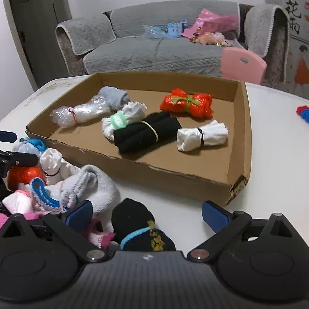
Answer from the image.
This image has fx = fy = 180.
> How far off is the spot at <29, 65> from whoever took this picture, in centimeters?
It's about 184.1 cm away.
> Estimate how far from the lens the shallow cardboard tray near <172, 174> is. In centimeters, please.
15.0 cm, roughly.
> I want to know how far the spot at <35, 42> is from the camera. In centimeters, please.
Roughly 156.7 cm from the viewpoint.
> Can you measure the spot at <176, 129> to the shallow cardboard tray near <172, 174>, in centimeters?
~9.4 cm
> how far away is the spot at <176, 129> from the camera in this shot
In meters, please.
I'd estimate 0.228 m.
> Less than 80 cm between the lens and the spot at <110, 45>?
nope
